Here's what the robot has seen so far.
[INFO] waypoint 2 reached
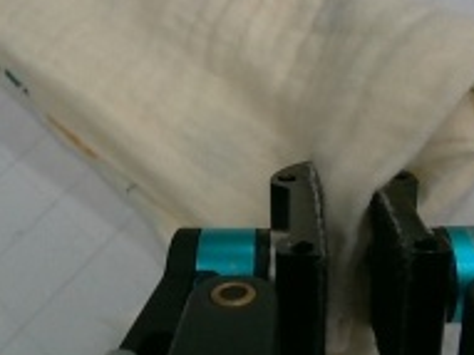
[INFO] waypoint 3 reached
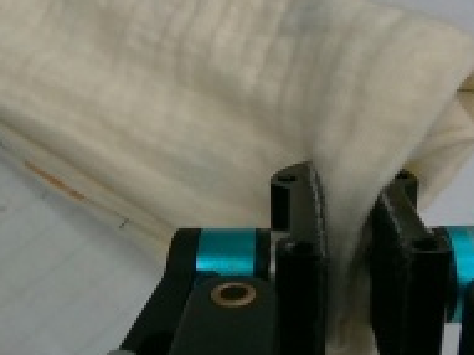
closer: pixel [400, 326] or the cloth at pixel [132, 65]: Pixel [400, 326]
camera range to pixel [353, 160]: 10.1 cm
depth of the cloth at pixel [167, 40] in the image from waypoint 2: 12.8 cm
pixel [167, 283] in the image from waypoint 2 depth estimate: 8.0 cm
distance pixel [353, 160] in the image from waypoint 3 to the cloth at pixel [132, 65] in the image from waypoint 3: 6.5 cm
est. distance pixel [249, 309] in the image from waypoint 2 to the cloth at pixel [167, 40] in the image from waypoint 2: 8.0 cm
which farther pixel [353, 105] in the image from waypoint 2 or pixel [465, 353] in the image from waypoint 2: Pixel [353, 105] in the image from waypoint 2
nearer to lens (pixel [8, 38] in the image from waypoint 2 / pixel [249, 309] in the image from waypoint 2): Pixel [249, 309] in the image from waypoint 2
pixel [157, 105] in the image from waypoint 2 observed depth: 11.9 cm
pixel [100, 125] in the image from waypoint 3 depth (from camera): 13.8 cm
